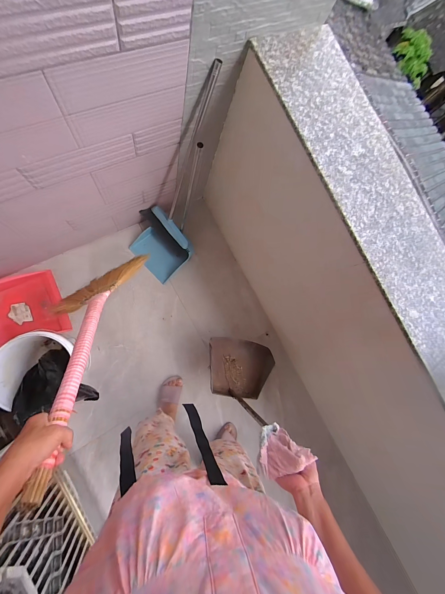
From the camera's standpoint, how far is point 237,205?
1078 mm

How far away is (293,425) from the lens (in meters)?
1.36

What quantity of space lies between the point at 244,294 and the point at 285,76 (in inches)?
33.54

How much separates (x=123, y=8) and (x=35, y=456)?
0.70 meters

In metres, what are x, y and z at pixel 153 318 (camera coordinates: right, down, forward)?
(-0.329, 0.100, 1.170)

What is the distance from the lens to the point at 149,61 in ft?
1.68

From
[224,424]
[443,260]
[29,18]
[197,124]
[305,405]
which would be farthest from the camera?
[305,405]

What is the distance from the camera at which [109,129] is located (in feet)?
2.04

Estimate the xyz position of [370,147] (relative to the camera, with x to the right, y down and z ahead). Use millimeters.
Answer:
(377, -380, 625)

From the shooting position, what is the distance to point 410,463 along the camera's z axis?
2.652 feet

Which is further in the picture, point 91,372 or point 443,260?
point 91,372

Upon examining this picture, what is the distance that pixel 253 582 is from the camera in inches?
8.63

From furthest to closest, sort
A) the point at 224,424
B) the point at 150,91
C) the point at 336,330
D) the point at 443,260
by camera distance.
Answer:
the point at 224,424 > the point at 336,330 > the point at 443,260 > the point at 150,91

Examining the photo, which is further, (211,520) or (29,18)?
(29,18)

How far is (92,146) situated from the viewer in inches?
25.10

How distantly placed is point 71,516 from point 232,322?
3.161 feet

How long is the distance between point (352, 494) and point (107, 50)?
5.997 ft

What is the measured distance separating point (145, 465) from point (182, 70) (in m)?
0.91

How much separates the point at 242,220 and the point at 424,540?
4.493 feet

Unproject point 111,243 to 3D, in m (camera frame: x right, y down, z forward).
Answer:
(-0.508, -0.243, 1.126)

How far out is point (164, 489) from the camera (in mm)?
322

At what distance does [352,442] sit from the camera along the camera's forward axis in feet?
3.55

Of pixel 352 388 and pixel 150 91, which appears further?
pixel 352 388
